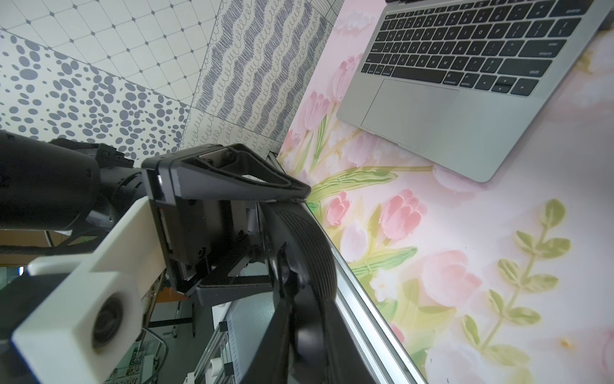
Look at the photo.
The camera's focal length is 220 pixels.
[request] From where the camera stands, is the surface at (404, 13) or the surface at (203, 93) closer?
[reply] The surface at (404, 13) is closer to the camera.
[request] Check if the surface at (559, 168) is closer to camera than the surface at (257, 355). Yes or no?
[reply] No
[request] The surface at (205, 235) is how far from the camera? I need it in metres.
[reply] I'd say 0.160 m.
